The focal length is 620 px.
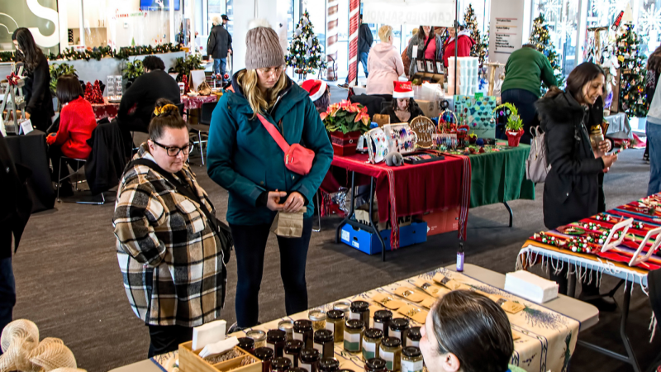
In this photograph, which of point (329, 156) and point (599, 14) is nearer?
point (329, 156)

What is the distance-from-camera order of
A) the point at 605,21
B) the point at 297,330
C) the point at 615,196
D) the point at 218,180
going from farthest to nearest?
the point at 605,21 > the point at 615,196 > the point at 218,180 > the point at 297,330

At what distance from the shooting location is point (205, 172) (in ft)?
23.2

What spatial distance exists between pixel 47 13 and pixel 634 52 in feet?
29.8

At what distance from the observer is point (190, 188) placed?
7.59ft

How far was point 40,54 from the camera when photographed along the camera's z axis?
6348 mm

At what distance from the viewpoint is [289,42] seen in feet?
45.1

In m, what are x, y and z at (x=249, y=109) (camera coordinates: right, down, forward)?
(-0.34, -0.32, 2.57)

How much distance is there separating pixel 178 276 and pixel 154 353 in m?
0.34

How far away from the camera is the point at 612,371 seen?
297cm

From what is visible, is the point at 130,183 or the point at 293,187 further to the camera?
the point at 293,187

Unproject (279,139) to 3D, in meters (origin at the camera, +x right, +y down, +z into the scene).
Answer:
(-0.21, -0.20, 2.60)

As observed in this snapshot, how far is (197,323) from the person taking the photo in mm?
2223

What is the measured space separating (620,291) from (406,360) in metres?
2.82

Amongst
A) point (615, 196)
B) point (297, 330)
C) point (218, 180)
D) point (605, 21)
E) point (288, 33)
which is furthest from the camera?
point (288, 33)

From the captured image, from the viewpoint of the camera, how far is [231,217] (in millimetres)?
2666

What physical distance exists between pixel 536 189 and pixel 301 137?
4512 millimetres

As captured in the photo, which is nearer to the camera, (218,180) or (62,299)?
(218,180)

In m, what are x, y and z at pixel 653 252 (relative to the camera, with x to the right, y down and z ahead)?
(1.40, 0.29, 2.70)

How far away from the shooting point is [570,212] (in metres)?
3.30

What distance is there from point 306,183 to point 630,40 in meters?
8.00

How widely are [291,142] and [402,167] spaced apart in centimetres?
173

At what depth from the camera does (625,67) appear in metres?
9.14
